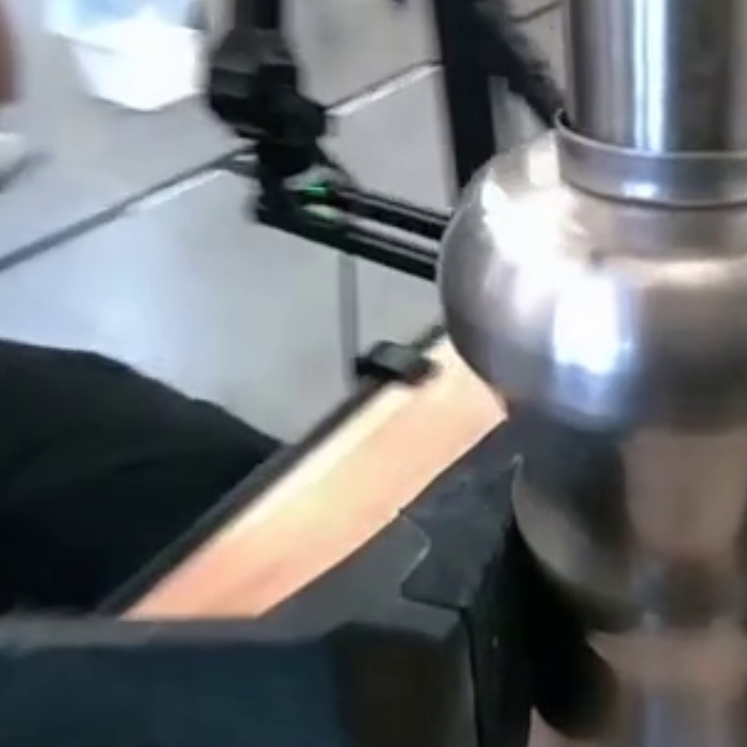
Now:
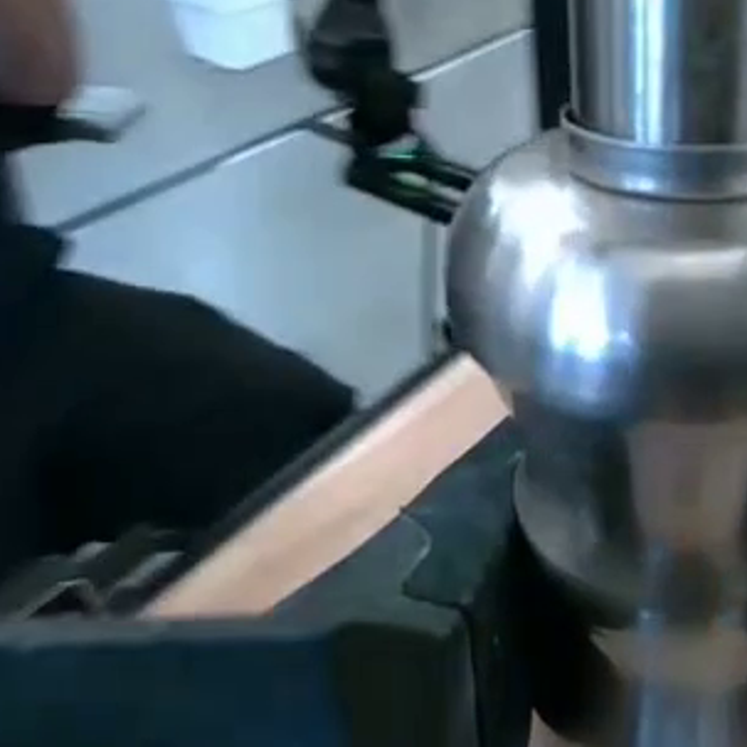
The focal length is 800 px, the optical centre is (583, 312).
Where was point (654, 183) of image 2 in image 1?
moved
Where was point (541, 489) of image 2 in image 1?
on the gripper
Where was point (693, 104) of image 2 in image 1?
moved
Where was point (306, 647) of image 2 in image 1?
on the gripper
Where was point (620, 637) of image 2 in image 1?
on the gripper
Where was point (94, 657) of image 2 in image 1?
on the gripper
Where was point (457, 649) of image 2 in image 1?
on the gripper
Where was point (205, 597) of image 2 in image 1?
hidden
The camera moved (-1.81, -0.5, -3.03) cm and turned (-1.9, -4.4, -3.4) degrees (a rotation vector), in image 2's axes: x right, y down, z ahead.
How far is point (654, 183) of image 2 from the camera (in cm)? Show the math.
Match in image 1: it moved, so can't triangulate
Depth: about 5.9 cm
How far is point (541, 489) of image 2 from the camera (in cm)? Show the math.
Match in image 1: it moves with the camera, so can't triangulate
Depth: about 7.1 cm
